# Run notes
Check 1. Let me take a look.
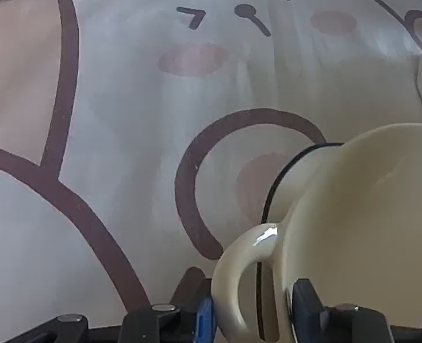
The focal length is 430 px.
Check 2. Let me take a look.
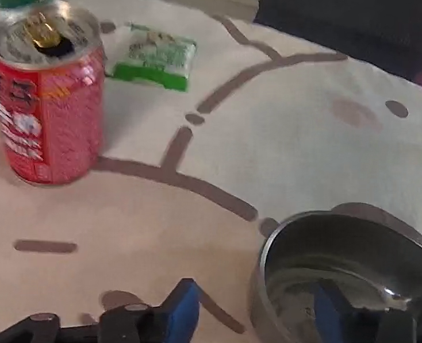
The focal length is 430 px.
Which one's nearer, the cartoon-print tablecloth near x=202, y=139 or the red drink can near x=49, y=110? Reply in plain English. The red drink can, I think.
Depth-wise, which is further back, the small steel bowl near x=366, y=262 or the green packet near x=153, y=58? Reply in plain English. It would be the green packet.
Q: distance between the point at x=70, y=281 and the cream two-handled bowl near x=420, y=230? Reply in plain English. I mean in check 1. Around 17.9 centimeters.
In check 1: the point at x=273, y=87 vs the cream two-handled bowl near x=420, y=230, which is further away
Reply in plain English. The point at x=273, y=87, I'd say.
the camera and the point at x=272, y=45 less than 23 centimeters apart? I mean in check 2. no
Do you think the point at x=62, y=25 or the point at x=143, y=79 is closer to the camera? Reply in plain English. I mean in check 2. The nearer one is the point at x=62, y=25.
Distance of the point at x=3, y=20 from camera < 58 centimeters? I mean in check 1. yes
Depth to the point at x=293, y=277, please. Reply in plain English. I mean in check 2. Roughly 23.7 centimeters from the viewpoint.
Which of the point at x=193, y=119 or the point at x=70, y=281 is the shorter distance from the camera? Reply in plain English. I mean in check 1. I'd say the point at x=70, y=281.
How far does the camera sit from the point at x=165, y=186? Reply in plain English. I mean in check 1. 23.1 centimeters from the camera.
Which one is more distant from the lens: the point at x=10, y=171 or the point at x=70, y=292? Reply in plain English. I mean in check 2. I'd go with the point at x=10, y=171.
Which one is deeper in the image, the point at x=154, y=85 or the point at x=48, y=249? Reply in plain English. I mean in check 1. Looks like the point at x=154, y=85.
